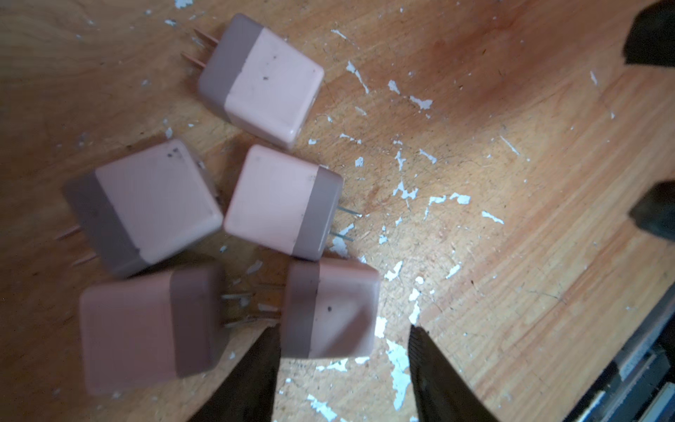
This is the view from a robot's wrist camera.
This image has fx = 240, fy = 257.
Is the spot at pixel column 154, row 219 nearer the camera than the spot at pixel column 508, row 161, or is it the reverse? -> The spot at pixel column 154, row 219
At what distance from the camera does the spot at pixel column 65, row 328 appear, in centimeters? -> Roughly 10.6 centimetres
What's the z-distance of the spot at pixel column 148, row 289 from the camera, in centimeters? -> Roughly 9.3 centimetres
